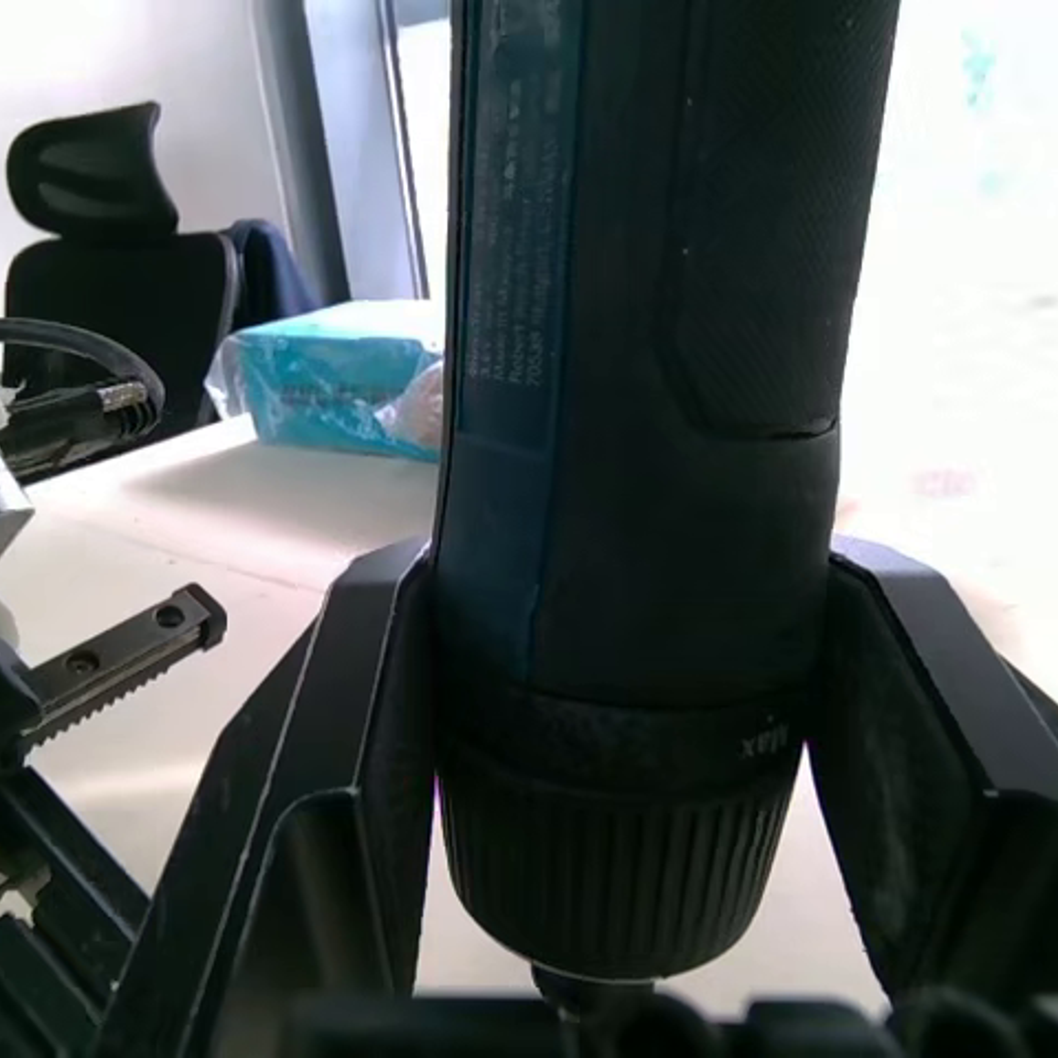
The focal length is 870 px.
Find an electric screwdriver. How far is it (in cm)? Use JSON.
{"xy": [664, 164], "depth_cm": 6.1}
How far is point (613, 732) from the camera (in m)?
0.07
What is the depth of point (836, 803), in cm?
7.8
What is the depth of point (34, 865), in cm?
14.1
